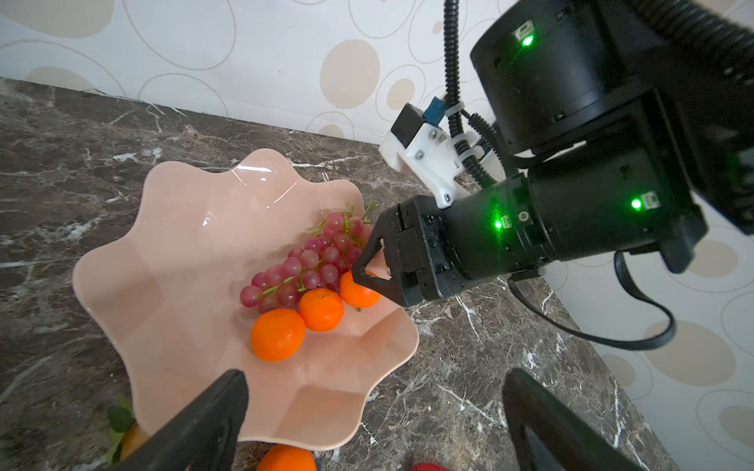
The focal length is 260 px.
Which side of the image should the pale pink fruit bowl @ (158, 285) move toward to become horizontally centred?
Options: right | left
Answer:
right
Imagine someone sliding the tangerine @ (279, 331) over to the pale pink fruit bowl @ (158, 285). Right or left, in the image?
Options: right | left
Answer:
left
